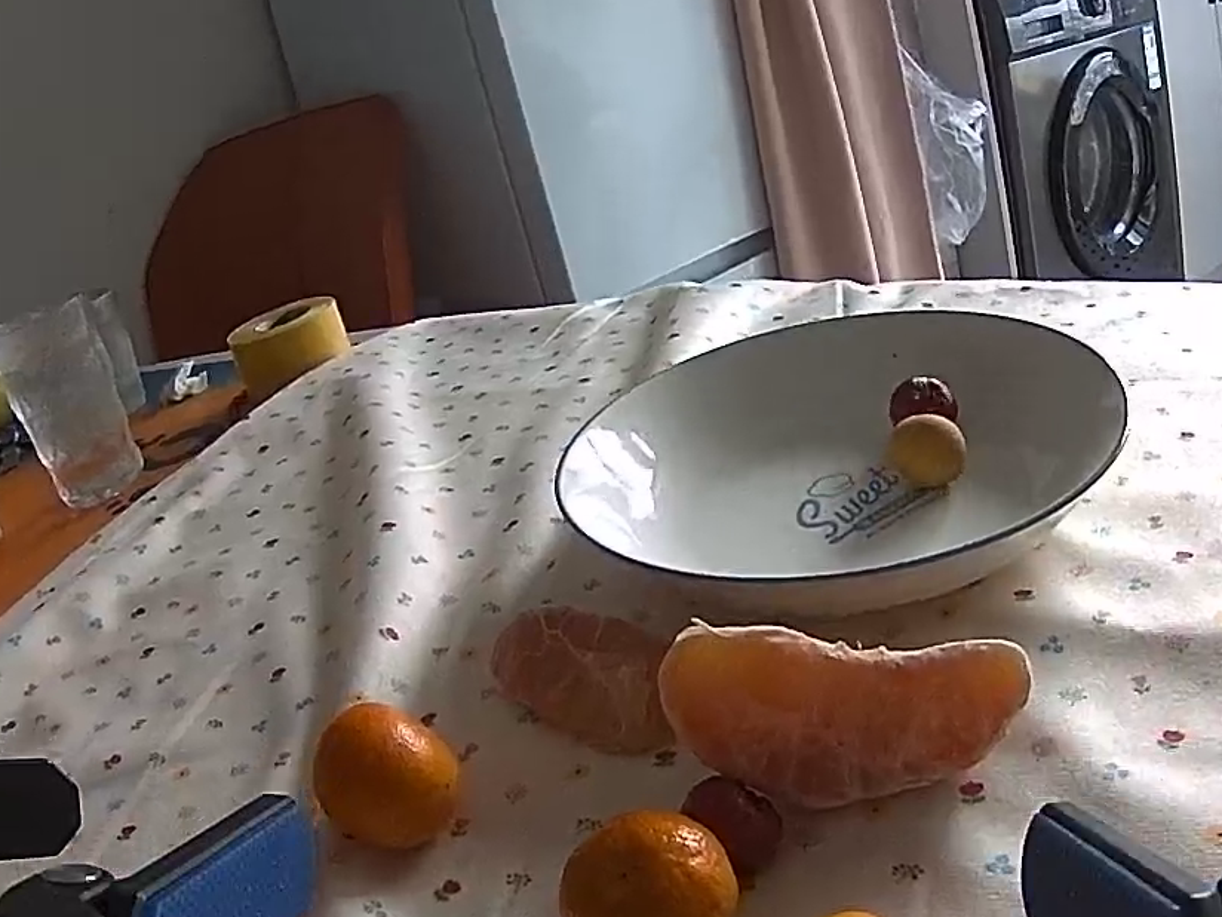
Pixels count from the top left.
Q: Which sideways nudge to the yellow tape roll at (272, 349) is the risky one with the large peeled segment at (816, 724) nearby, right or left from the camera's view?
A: Right.
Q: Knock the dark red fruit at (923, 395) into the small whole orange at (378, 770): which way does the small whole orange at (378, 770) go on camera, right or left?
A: Left.
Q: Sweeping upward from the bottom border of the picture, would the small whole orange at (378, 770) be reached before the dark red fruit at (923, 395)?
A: Yes.
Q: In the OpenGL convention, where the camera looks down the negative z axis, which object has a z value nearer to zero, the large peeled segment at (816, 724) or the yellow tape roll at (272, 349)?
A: The large peeled segment.
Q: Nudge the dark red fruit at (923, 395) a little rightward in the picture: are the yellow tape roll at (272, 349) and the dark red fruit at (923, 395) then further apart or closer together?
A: Further apart.
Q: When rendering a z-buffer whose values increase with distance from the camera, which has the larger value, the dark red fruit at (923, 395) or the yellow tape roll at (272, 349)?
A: The yellow tape roll.
